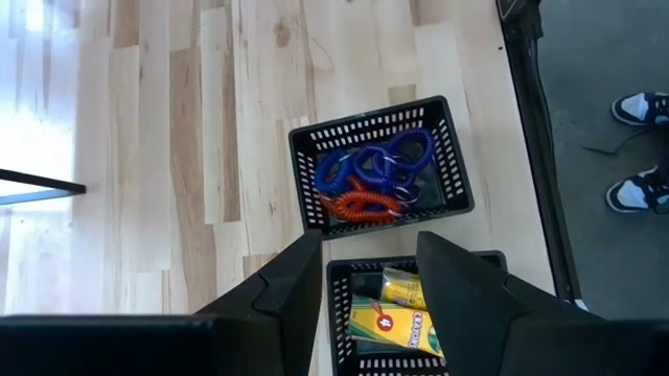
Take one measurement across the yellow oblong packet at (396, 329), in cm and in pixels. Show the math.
Real size ~ 3.4 cm
Opposite edges: (394, 343), (402, 306)
Size in pixels = sqrt((402 - 394)**2 + (343 - 306)**2) = 38 px
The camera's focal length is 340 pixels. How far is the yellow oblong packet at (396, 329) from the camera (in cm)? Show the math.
Distance from the camera = focal length * real size / size in pixels = 340 * 3.4 / 38 = 30.4 cm
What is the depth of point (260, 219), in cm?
38.4
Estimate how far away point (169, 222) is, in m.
0.40
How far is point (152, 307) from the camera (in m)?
0.39
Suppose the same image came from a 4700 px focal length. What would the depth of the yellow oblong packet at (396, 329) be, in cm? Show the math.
Distance from the camera = focal length * real size / size in pixels = 4700 * 3.4 / 38 = 420.5 cm
